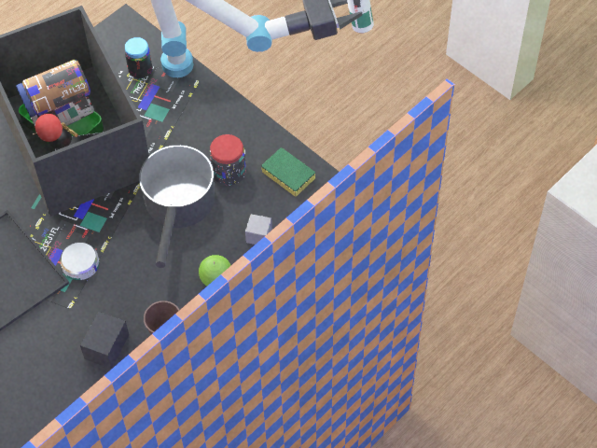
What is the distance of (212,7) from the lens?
3133 millimetres

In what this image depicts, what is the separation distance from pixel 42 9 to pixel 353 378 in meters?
2.091

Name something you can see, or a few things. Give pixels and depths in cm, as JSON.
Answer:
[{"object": "can", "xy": [79, 260], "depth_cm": 303.4}]

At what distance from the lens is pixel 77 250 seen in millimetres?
3049

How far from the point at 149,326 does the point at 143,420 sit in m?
0.487

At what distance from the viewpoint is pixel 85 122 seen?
3.277 metres

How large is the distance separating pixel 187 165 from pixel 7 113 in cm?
43.3

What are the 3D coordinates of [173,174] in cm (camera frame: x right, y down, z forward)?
(-29.7, -11.9, 319.6)

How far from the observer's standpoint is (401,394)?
12.190ft

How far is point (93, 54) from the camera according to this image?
128.84 inches

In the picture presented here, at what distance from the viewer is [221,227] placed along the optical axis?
3.120 meters

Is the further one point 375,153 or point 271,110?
point 271,110

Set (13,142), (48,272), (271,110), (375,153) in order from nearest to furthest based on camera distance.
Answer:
(375,153) < (48,272) < (13,142) < (271,110)

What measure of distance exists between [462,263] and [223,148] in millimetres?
1266

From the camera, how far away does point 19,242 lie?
10.173ft

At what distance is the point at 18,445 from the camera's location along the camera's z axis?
2.837 meters

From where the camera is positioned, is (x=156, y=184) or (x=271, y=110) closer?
(x=156, y=184)

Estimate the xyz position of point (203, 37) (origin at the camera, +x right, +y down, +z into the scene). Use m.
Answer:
(-0.327, -0.643, 4.633)
